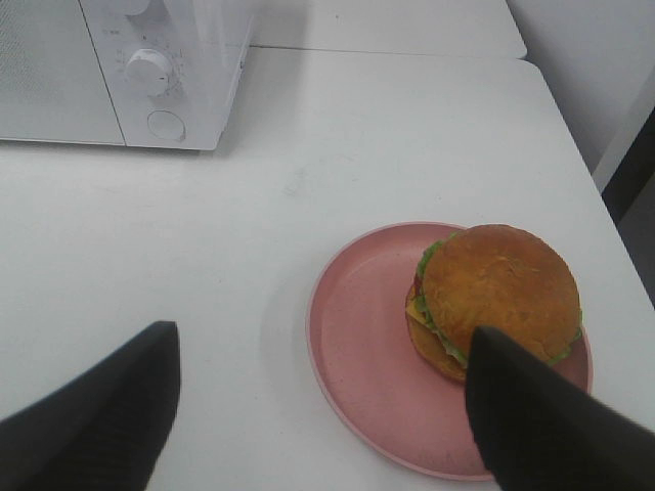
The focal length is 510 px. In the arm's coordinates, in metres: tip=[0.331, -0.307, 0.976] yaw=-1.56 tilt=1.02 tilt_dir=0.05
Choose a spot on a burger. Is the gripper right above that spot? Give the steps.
Burger: pixel (501, 287)
Where the gripper would land: below the image
Gap right in the image ≈ 0.102 m
Gap up in the image ≈ 0.111 m
Image right, in the arm's axes = (cos(yaw), sin(yaw)) = (cos(-1.56), sin(-1.56)) = (0.011, -1.000)
Image up, in the arm's axes = (-sin(yaw), cos(yaw)) = (1.000, 0.011)
Move = gap right × image right + gap up × image up = 0.102 × (0.011, -1.000) + 0.111 × (1.000, 0.011) = (0.112, -0.101) m
Target = tip + move = (0.331, -0.307) + (0.112, -0.101) = (0.443, -0.408) m
Length of the move = √(0.112² + (-0.101)²) = 0.151 m
Lined up (within 0.02 m)? 0.151 ≥ 0.02, so no
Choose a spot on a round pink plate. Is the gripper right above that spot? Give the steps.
Round pink plate: pixel (359, 347)
Where the gripper would land: below the image
Gap right in the image ≈ 0.017 m
Gap up in the image ≈ 0.114 m
Image right, in the arm's axes = (cos(yaw), sin(yaw)) = (cos(-1.56), sin(-1.56)) = (0.011, -1.000)
Image up, in the arm's axes = (-sin(yaw), cos(yaw)) = (1.000, 0.011)
Move = gap right × image right + gap up × image up = 0.017 × (0.011, -1.000) + 0.114 × (1.000, 0.011) = (0.114, -0.016) m
Target = tip + move = (0.331, -0.307) + (0.114, -0.016) = (0.445, -0.323) m
Length of the move = √(0.114² + (-0.016)²) = 0.115 m
Lined up (within 0.02 m)? 0.115 ≥ 0.02, so no
